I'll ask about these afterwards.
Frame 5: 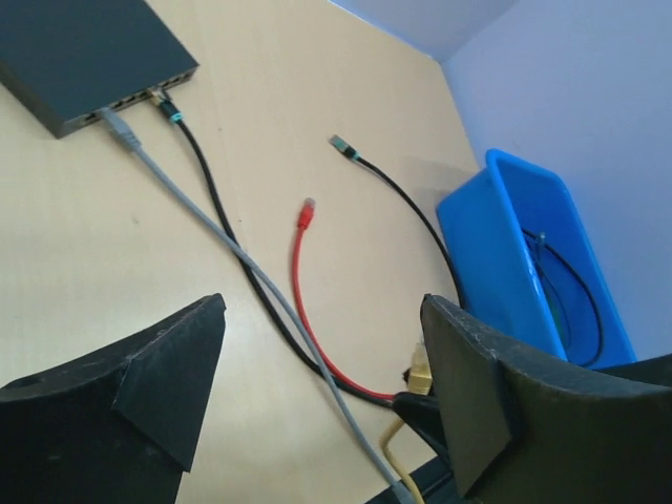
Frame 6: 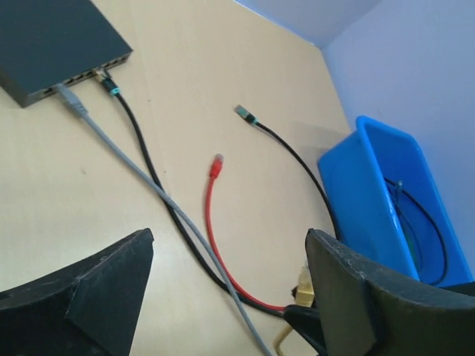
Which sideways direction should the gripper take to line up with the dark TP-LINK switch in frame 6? Left
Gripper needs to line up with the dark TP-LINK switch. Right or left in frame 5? Left
